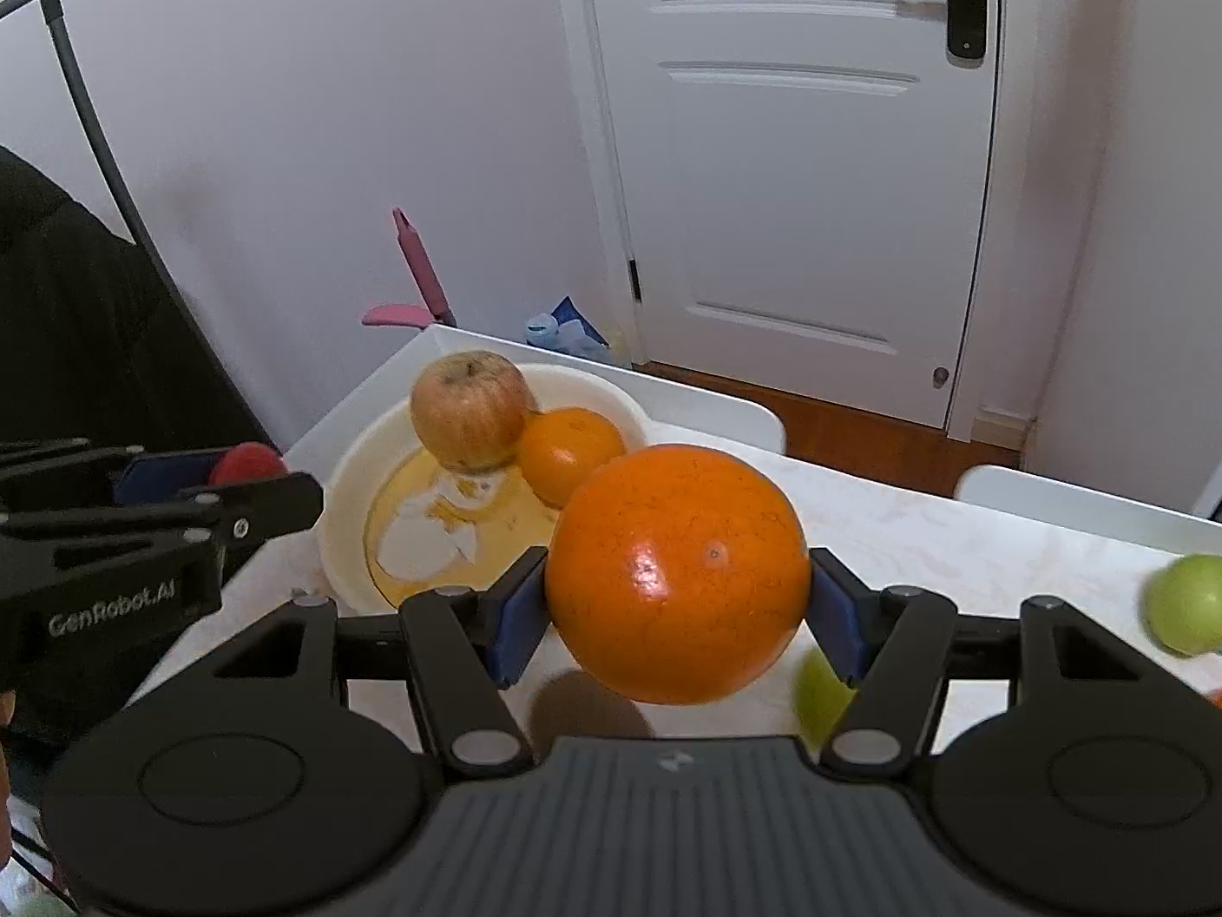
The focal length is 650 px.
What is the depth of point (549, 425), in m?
0.34
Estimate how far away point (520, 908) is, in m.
0.04
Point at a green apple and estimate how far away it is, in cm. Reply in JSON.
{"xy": [1192, 599], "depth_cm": 22.3}
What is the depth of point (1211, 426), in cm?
32.9
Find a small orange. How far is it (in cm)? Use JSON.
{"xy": [566, 446], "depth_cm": 33.6}
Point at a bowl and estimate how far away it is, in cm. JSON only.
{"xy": [387, 442], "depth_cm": 38.8}
